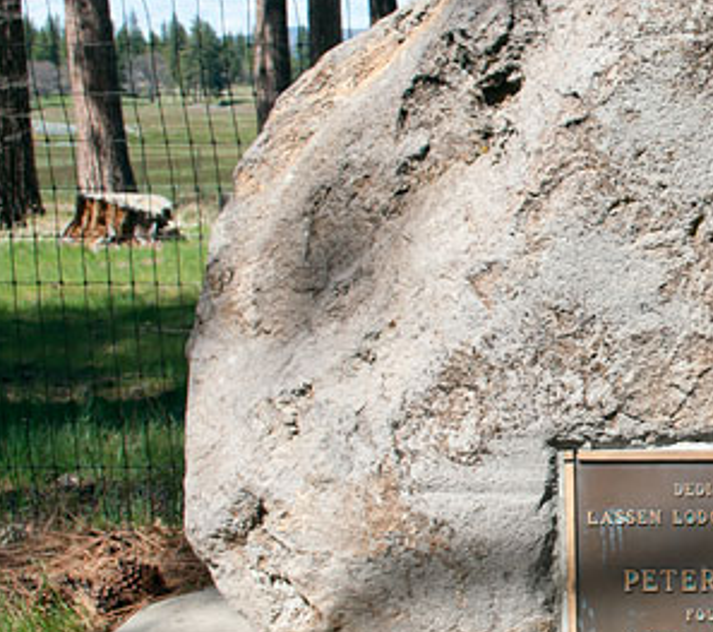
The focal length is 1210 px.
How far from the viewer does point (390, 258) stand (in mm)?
2860

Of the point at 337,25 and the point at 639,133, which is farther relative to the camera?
the point at 337,25

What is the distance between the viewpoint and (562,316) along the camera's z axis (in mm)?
2585

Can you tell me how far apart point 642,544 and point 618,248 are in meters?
0.68

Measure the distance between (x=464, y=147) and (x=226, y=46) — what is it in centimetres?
246

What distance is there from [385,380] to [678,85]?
914 mm

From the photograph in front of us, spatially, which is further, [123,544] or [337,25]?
[337,25]

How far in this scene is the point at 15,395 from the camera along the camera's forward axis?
6612 mm

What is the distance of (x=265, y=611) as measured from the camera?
2.92m

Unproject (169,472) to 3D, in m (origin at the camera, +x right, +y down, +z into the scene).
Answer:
(-0.77, 0.64, 5.18)

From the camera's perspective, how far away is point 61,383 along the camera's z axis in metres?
6.93

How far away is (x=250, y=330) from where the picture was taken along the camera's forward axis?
309 centimetres

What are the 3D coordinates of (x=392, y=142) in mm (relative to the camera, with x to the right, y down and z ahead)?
(86, -413, 2889)

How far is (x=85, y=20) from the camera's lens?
39.0ft

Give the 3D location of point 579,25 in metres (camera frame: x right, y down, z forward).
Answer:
(0.49, -0.64, 2.62)

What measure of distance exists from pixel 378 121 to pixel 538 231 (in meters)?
0.57

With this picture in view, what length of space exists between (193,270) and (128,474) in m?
4.69

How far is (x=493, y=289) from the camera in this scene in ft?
8.60

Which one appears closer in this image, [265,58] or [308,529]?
[308,529]

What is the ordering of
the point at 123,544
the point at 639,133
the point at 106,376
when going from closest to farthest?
the point at 639,133, the point at 123,544, the point at 106,376

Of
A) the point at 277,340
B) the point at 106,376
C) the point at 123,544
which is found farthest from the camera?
the point at 106,376

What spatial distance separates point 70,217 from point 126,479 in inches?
309

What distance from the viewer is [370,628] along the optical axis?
2773 millimetres
